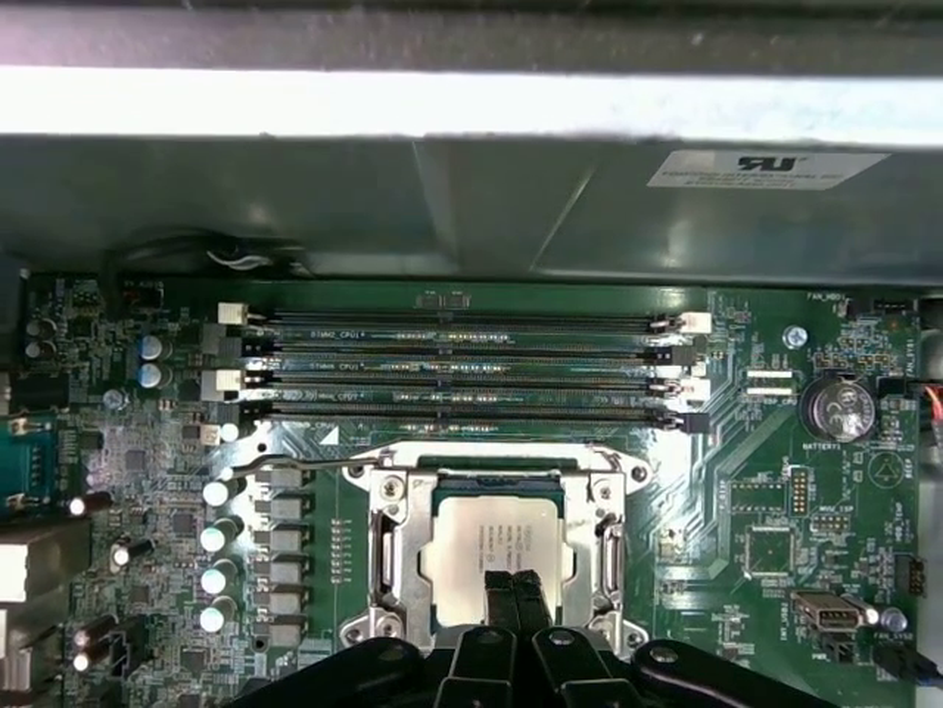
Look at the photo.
For the round coin battery, the width is 23 mm.
The estimated distance from the cpu cover located at (386, 547) to the round coin battery located at (839, 406) is 155 mm.
